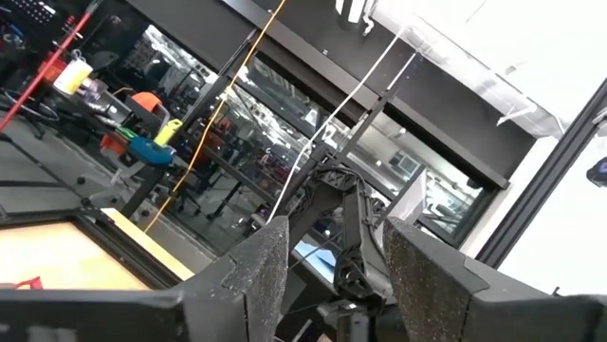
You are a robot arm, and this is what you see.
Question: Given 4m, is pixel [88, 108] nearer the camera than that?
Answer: Yes.

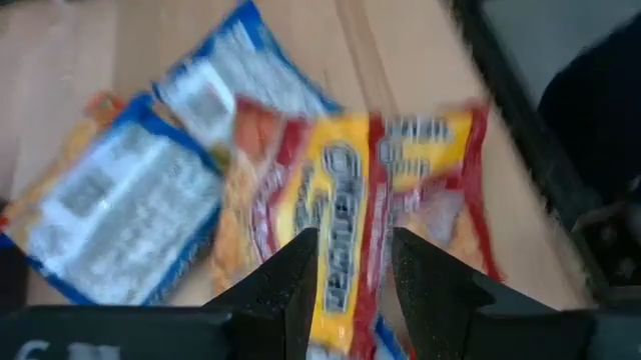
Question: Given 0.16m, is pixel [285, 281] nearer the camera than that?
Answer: Yes.

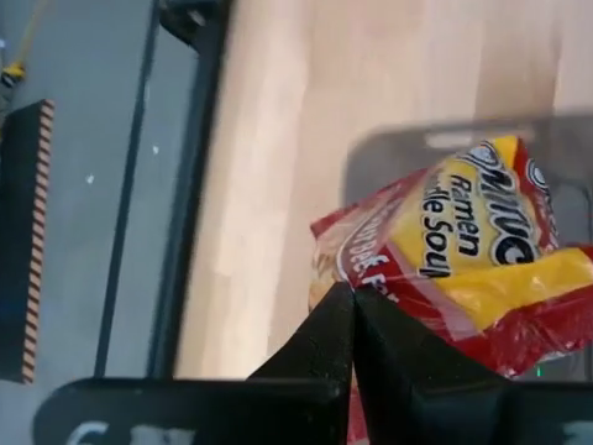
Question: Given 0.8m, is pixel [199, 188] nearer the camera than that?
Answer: Yes.

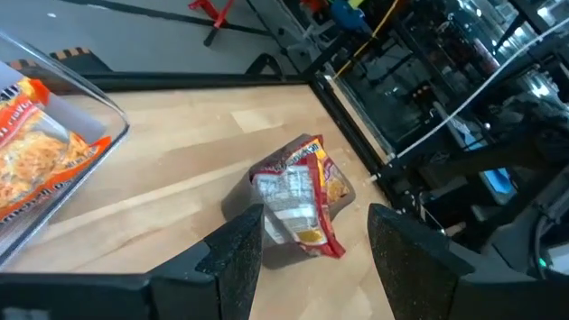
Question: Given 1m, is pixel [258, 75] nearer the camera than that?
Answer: Yes.

